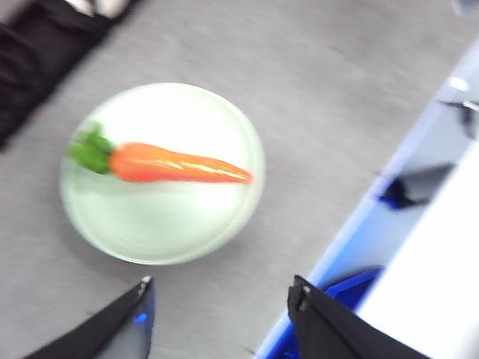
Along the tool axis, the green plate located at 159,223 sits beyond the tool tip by 276 millimeters.
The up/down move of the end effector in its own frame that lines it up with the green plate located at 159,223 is 93 millimeters down.
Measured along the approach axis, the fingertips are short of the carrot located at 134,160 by 284 millimeters.
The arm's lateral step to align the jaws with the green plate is 64 millimeters left.
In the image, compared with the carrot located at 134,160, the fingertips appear lower.
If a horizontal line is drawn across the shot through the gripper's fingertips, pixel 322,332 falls below it.
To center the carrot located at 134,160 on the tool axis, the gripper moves 87 millimeters left and 29 millimeters down.
